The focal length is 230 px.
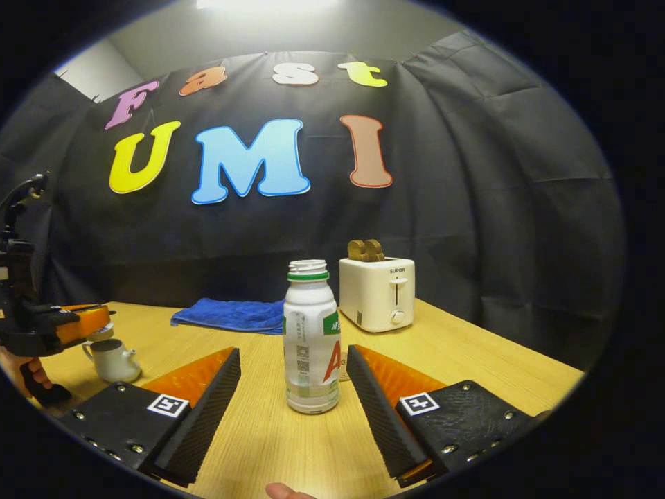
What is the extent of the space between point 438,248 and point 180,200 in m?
0.859

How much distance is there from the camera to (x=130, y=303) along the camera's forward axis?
1.658ft

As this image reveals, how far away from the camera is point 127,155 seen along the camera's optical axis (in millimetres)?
464

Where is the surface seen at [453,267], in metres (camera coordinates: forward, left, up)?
(0.700, -0.435, -0.069)

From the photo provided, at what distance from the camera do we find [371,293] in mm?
433

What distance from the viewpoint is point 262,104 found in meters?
0.584

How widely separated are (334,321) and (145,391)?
0.526ft

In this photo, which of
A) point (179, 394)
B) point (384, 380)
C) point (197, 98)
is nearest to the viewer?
point (179, 394)

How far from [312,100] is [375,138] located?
27.5cm

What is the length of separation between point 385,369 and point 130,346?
0.485 meters

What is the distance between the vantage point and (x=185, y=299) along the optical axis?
1.875 feet

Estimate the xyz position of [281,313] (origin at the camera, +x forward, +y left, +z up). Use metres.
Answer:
(0.493, 0.117, -0.173)

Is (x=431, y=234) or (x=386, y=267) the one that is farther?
(x=431, y=234)

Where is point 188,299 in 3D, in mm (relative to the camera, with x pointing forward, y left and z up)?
(573, 450, -180)

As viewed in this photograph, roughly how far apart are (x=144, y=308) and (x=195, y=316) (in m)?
0.277

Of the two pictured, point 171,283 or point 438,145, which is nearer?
point 171,283

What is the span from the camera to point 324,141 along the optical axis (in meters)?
0.631

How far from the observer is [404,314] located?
0.437 m

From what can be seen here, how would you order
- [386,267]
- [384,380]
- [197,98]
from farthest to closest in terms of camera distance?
[197,98] > [386,267] > [384,380]

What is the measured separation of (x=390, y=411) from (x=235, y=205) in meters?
0.631

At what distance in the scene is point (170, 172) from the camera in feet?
1.715

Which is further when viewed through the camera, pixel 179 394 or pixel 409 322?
pixel 409 322

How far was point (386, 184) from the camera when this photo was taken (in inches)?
27.03
